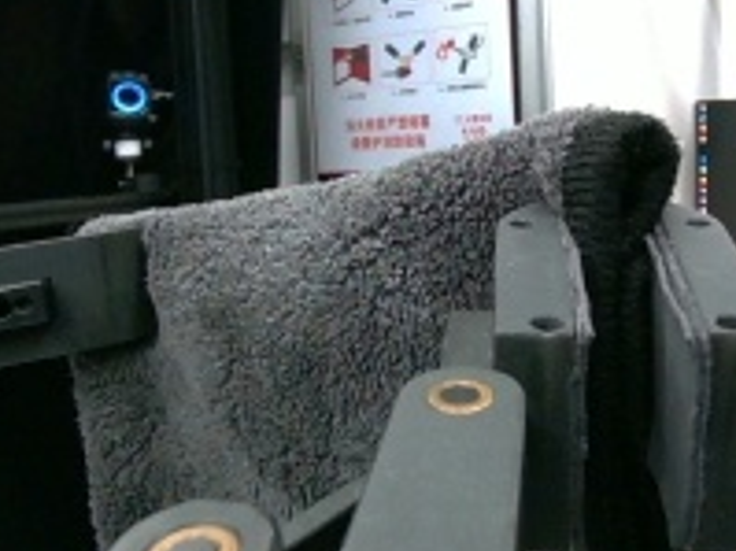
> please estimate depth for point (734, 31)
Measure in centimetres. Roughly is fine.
180 cm.
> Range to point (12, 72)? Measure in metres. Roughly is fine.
1.44 m.
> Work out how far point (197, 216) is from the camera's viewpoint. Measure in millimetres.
185 mm.
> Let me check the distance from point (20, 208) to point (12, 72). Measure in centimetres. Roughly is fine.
23 cm.
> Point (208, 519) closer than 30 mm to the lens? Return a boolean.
False
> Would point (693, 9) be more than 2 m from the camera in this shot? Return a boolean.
False
